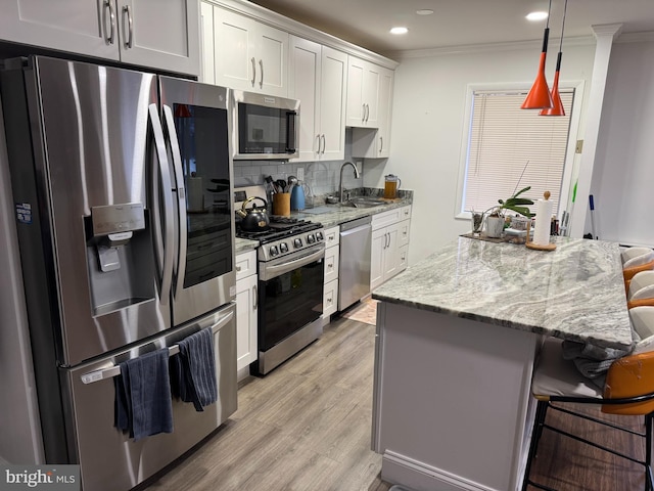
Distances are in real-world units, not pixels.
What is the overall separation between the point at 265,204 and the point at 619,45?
11.6 feet

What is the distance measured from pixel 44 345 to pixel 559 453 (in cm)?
246

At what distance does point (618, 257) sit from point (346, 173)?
9.73 ft

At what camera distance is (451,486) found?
1.94 metres

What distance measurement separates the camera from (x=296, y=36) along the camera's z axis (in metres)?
3.37

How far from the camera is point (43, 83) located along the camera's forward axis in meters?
1.42

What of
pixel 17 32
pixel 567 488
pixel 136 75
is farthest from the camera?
pixel 567 488

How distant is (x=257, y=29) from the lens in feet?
9.80

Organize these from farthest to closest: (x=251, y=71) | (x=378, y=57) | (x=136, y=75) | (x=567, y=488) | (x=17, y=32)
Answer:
1. (x=378, y=57)
2. (x=251, y=71)
3. (x=567, y=488)
4. (x=136, y=75)
5. (x=17, y=32)

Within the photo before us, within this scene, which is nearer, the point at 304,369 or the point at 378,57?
the point at 304,369

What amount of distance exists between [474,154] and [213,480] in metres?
4.07

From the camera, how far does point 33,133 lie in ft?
4.76

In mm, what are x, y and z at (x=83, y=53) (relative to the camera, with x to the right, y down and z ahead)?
(-894, -703, 1629)

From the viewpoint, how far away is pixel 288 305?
313cm

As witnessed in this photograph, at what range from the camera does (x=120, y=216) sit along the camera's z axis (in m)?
1.68

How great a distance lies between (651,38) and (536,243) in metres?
2.58

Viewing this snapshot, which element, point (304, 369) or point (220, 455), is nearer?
point (220, 455)

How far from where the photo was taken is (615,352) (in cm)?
170

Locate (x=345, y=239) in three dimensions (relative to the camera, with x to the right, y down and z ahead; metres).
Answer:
(0.16, -0.05, 3.82)

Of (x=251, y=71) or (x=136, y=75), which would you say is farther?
(x=251, y=71)

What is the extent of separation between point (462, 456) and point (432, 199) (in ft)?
11.7

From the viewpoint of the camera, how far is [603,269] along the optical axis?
8.08 ft

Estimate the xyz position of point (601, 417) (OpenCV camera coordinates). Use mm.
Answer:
(1629, 1022, 2637)
